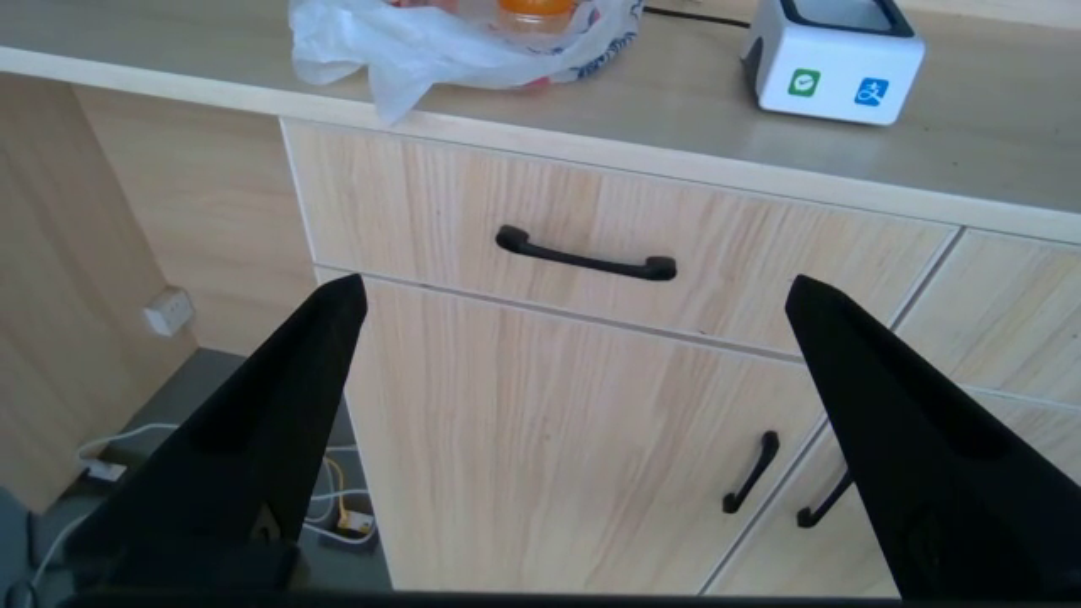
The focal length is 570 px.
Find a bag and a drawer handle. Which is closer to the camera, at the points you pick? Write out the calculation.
Bag: at (423, 48), depth ≈ 34.6 cm
Drawer handle: at (512, 238), depth ≈ 41.0 cm
Comparison: 34.6 < 41.0
Closer: bag
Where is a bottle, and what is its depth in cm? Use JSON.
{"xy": [543, 24], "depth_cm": 49.6}
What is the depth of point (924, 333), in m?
0.406
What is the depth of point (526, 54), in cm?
37.0
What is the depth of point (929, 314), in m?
0.395
